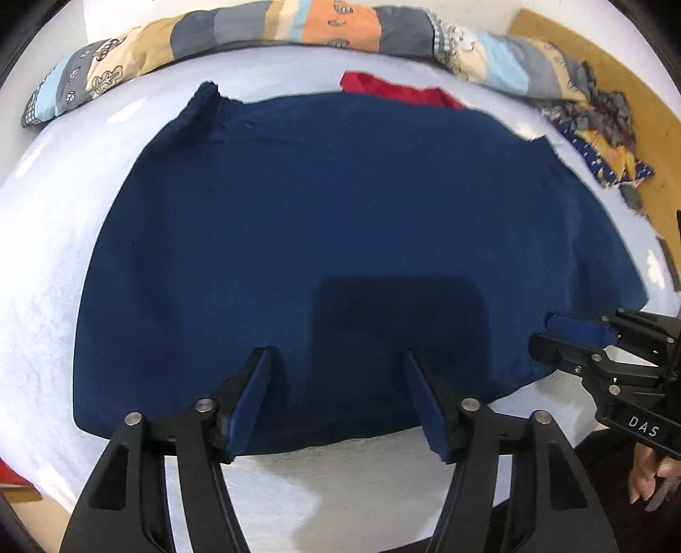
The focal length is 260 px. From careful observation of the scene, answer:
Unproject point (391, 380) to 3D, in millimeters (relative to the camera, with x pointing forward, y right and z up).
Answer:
(134, 29, -52)

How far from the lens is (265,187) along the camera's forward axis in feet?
0.56

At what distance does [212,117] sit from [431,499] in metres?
0.36

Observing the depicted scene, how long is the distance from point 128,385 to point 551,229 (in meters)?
0.35

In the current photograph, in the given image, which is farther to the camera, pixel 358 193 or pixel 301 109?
pixel 301 109

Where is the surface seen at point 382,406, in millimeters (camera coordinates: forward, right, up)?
(133, 24, -67)

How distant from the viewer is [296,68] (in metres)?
0.34

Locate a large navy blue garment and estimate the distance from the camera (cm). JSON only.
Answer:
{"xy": [332, 238], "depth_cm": 16.0}

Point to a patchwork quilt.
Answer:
[272, 30]

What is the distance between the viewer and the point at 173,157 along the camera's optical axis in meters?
0.16

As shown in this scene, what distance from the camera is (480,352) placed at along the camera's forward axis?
14.0 cm

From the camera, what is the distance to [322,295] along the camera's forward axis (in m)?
0.15

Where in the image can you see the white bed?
(55, 238)

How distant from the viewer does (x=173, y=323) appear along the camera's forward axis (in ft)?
0.43

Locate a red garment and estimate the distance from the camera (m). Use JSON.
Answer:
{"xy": [395, 91], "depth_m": 0.283}

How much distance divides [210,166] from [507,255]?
236 millimetres

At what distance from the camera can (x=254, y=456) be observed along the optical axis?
129mm

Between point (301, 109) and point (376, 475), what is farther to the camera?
point (301, 109)

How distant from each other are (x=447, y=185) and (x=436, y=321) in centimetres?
10.8

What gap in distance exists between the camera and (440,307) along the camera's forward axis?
0.480ft

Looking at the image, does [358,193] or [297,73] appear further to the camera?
[297,73]
